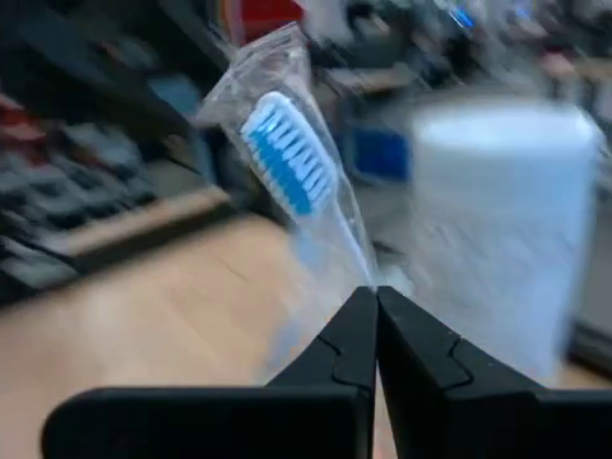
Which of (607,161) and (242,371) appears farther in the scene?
(607,161)

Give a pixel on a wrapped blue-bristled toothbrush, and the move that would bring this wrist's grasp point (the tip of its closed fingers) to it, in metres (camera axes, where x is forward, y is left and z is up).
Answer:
(293, 166), offset (0.027, 0.022, 0.040)

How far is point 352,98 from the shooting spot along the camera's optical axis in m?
3.055

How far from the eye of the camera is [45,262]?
56.1cm

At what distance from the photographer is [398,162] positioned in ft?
10.221

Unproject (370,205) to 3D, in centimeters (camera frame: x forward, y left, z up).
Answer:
(281.5, -44.7, 16.1)

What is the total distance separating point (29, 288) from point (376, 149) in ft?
9.716

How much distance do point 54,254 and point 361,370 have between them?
61.3cm

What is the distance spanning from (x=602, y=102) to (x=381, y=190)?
4.931 feet

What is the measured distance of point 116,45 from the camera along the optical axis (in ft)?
0.753

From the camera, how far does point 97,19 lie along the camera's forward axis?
217 mm

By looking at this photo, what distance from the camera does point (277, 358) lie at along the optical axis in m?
0.389

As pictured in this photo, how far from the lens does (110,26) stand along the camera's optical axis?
222 millimetres

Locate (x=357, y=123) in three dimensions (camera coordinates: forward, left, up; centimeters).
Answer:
(343.7, -43.8, 88.8)

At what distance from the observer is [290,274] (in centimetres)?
52.6

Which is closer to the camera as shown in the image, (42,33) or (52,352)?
(42,33)

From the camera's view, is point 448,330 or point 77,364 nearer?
point 448,330

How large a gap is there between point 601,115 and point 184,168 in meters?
3.160
